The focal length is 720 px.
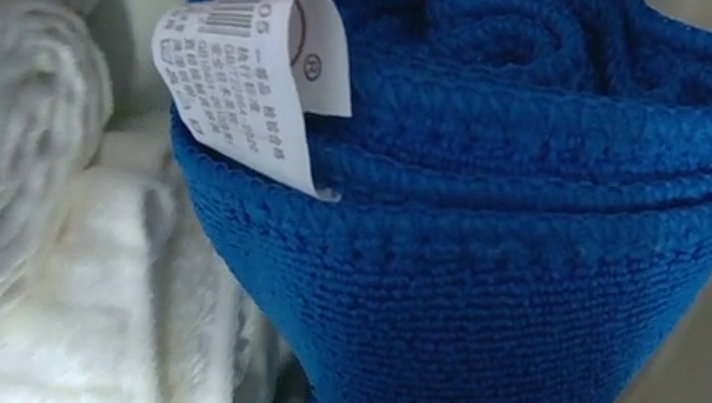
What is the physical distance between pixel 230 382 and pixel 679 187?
9.6cm

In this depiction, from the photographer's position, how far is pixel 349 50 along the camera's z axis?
0.075 meters

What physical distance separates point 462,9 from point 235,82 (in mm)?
29

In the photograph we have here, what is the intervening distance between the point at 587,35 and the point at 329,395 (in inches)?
2.17

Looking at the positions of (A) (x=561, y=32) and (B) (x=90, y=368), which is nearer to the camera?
(A) (x=561, y=32)

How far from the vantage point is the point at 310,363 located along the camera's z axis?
8.7cm

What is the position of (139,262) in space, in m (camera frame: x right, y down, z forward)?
(-0.036, 0.011, 0.127)

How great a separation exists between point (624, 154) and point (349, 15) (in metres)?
0.036

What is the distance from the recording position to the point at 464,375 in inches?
3.07

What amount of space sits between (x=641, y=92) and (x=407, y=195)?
3.4cm

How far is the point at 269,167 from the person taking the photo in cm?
7.8

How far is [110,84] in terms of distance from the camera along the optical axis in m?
0.158

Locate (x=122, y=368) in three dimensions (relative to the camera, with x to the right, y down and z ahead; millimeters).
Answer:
(-40, 29, 129)

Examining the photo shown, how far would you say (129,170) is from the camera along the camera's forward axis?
0.438 ft

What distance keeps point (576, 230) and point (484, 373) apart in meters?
0.020

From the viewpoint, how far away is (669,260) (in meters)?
0.073

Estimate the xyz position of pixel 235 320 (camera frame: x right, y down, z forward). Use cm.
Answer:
(-2.2, 2.3, 14.0)

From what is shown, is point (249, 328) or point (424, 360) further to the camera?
point (249, 328)

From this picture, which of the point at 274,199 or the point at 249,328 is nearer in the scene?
the point at 274,199

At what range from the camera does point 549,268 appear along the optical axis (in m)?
0.071

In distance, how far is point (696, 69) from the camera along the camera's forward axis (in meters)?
0.086
